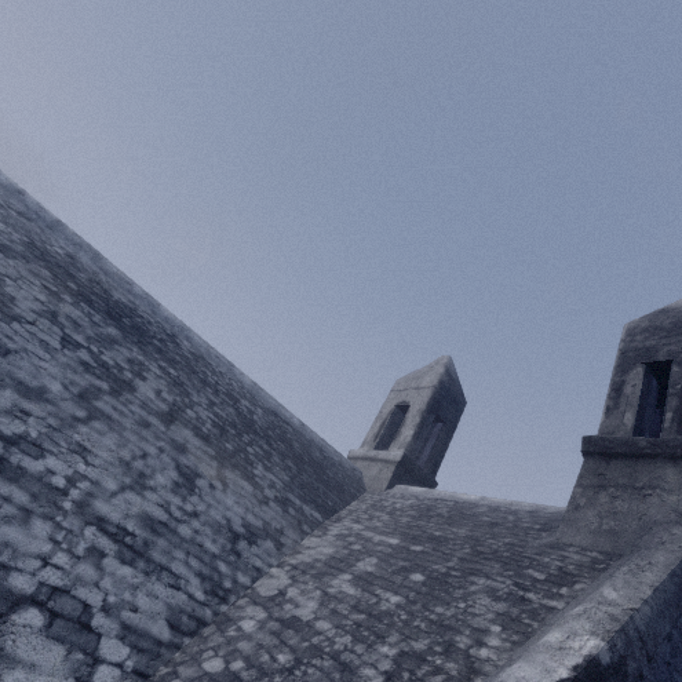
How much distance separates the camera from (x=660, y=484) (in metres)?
4.71

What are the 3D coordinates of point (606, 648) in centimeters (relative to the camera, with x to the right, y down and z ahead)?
(181, 210, 283)

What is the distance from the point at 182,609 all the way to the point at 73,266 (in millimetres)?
5224

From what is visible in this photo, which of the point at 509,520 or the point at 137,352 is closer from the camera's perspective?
the point at 509,520

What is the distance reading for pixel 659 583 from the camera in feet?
11.6

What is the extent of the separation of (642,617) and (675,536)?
1468mm

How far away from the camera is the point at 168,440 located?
18.5ft

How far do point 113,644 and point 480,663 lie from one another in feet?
9.29

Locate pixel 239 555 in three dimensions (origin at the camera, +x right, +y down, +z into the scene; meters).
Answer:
(-1.18, 2.54, 5.16)

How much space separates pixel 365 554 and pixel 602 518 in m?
2.86

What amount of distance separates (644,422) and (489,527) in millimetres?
2569

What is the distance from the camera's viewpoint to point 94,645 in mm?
3391

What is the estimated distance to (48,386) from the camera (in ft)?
15.7

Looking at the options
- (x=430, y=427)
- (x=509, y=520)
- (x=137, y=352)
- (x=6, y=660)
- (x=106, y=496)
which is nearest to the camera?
(x=6, y=660)

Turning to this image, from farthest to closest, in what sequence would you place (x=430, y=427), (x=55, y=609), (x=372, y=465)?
(x=430, y=427) > (x=372, y=465) > (x=55, y=609)

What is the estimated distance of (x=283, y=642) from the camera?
373 centimetres

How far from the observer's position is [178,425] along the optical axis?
600cm

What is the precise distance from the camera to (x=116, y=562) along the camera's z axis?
3.99 meters

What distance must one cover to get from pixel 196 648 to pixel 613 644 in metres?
3.35

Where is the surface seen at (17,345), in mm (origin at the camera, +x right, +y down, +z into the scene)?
(-3424, 62, 4893)

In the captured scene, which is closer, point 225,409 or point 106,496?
point 106,496

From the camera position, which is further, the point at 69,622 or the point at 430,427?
the point at 430,427

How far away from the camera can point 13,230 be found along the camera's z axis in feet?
21.1
